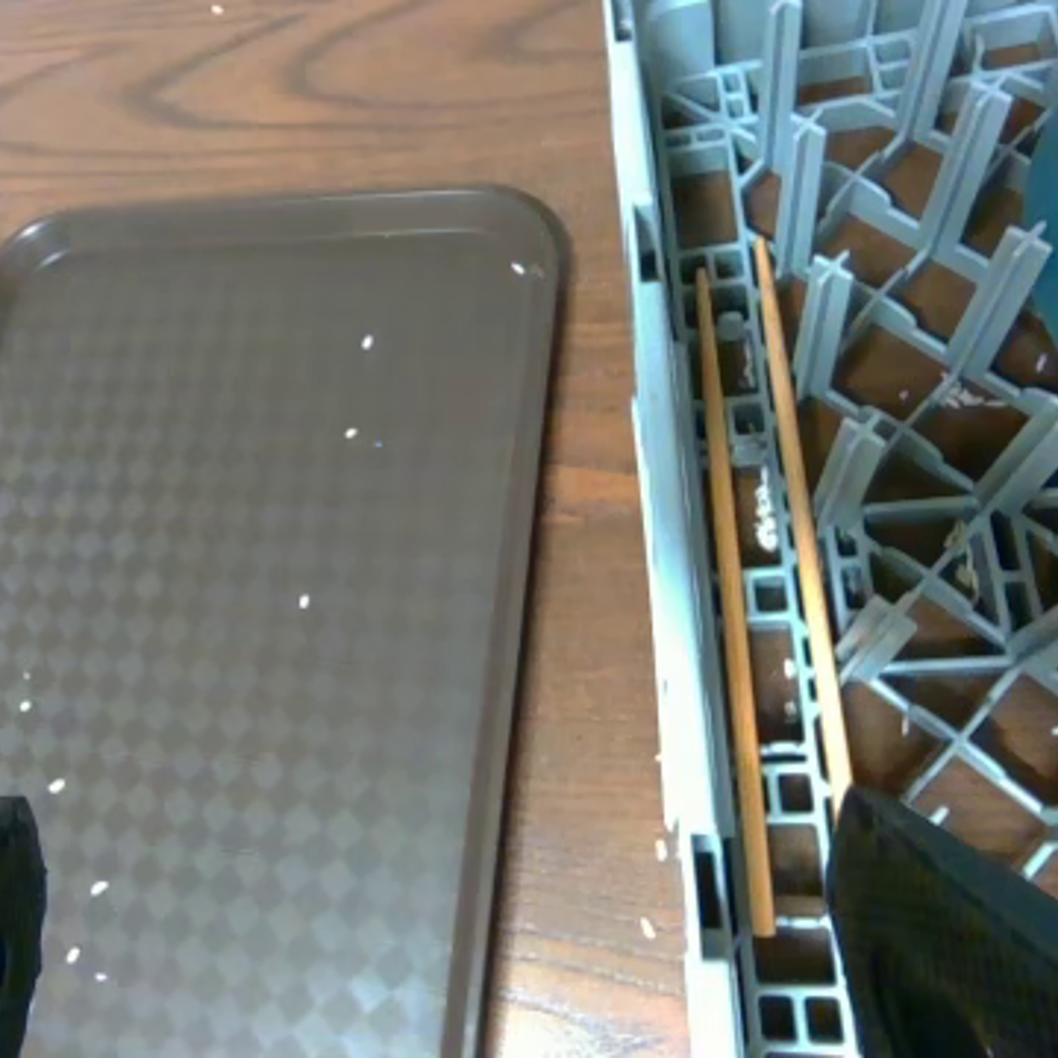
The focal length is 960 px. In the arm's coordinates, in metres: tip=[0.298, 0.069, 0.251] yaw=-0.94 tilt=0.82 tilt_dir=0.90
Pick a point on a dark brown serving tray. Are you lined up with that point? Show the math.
Dark brown serving tray: at (195, 636)
Where the gripper would land if it went straight down: (645, 877)
Gap right in the image ≈ -0.178 m
Gap up in the image ≈ 0.093 m
Image right, in the arm's axes = (cos(yaw), sin(yaw)) = (cos(-0.94), sin(-0.94)) = (0.590, -0.808)
Image up, in the arm's axes = (-sin(yaw), cos(yaw)) = (0.808, 0.590)
Move = gap right × image right + gap up × image up = -0.178 × (0.590, -0.808) + 0.093 × (0.808, 0.590) = (-0.030, 0.199) m
Goal = tip + move = (0.298, 0.069) + (-0.030, 0.199) = (0.268, 0.268) m
Distance to move = √((-0.030)² + 0.199²) = 0.201 m
Lined up (within 0.02 m)? 0.201 ≥ 0.02, so no
